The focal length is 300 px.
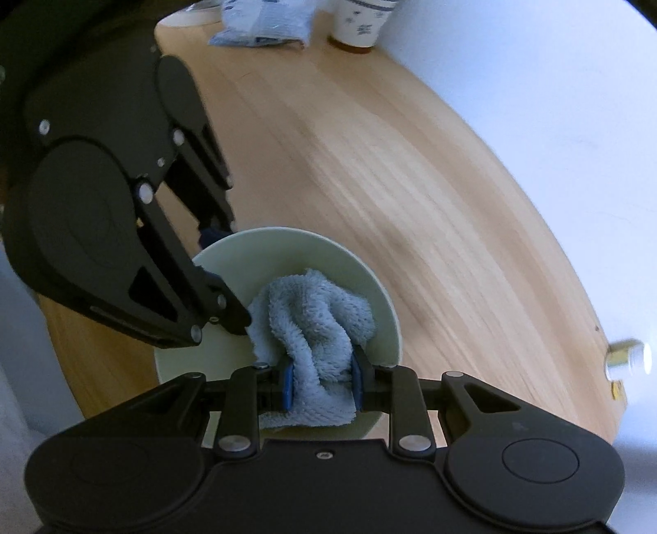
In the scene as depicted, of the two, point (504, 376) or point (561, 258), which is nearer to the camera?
point (504, 376)

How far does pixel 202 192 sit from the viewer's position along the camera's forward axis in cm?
13.1

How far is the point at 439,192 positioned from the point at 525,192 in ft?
0.486

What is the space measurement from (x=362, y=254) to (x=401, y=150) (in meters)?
0.132

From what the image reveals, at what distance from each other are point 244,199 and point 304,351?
0.163m

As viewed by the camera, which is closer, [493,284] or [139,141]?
[139,141]

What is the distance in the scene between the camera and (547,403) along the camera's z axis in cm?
24.3

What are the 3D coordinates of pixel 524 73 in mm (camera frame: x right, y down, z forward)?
(220, -238, 223)

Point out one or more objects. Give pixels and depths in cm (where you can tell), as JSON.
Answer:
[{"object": "patterned cup", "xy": [359, 20]}, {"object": "bowl", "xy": [287, 250], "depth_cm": 15.2}, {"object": "cloth", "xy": [311, 311], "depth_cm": 13.3}, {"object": "blue-white packet", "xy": [263, 24]}]

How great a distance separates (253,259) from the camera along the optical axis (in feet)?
0.518

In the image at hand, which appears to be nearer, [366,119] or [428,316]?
[428,316]

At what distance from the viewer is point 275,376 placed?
0.342ft

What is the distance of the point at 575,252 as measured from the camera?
0.955ft

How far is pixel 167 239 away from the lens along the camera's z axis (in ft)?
0.301

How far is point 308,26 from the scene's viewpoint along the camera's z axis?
0.923 ft

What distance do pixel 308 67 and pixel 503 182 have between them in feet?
0.912

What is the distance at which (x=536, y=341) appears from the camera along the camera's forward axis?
0.259 metres

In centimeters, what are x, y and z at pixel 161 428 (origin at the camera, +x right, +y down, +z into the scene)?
(-3.7, 3.2, 5.7)
